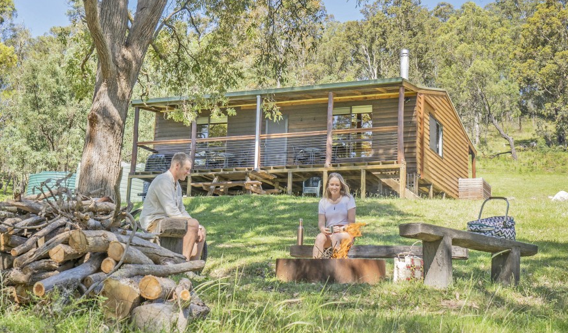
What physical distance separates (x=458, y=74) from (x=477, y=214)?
29197 millimetres

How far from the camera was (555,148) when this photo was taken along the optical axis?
34.4 m

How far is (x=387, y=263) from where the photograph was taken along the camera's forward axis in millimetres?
7316

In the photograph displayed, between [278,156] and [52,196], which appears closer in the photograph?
[52,196]

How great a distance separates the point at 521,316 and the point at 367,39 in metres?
41.7

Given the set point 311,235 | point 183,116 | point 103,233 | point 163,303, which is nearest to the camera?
point 163,303

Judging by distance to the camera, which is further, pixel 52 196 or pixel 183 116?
pixel 183 116

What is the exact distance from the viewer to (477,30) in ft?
148

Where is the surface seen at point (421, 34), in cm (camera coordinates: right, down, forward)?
(1075, -1027, 4417)

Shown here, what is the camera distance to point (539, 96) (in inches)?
1478

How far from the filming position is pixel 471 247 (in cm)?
560

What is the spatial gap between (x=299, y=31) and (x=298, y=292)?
7.95m

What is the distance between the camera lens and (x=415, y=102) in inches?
761

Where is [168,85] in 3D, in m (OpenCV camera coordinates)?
(-2.65, -1.85, 13.00)

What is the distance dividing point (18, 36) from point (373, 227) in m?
41.8

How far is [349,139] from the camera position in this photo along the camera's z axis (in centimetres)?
1995

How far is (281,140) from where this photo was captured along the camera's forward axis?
2088 centimetres

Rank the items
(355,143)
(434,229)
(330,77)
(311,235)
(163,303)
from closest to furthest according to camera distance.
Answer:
(163,303)
(434,229)
(311,235)
(355,143)
(330,77)

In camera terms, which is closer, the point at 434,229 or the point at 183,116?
the point at 434,229

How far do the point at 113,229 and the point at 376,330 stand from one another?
88.7 inches

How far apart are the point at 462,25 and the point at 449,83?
8.42 m

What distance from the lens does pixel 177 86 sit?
41.6 feet

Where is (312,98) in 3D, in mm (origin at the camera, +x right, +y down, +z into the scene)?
(997, -2329, 19504)
